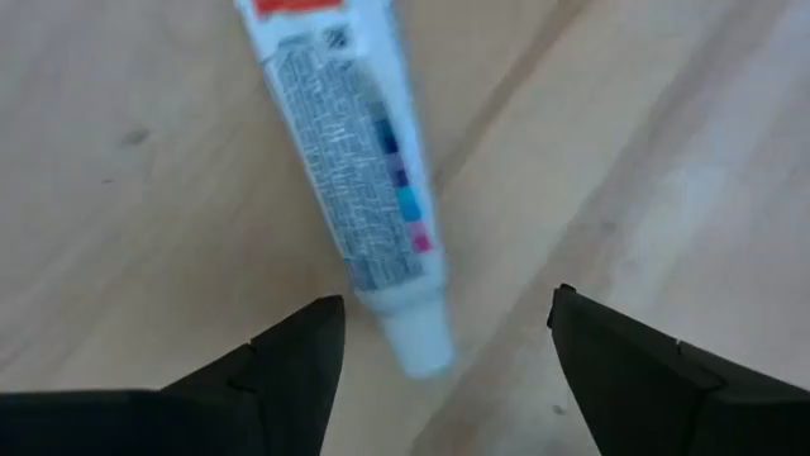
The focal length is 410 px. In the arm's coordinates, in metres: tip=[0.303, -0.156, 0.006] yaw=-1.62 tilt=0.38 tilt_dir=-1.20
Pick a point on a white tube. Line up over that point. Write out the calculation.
White tube: pixel (330, 56)
Going straight down, the gripper lands at: (446, 303)
Offset right in the picture ≈ -0.027 m
Offset up in the picture ≈ 0.062 m
Picture right, in the arm's axes = (cos(yaw), sin(yaw)) = (cos(-1.62), sin(-1.62)) = (-0.049, -0.999)
Picture up, in the arm's axes = (-sin(yaw), cos(yaw)) = (0.999, -0.049)
Move = offset right × picture right + offset up × picture up = -0.027 × (-0.049, -0.999) + 0.062 × (0.999, -0.049) = (0.063, 0.024) m
Target = tip + move = (0.303, -0.156) + (0.063, 0.024) = (0.366, -0.132) m
Distance to move = √(0.063² + 0.024²) = 0.067 m
Already lined up (within 0.02 m)? 0.067 ≥ 0.02, so no
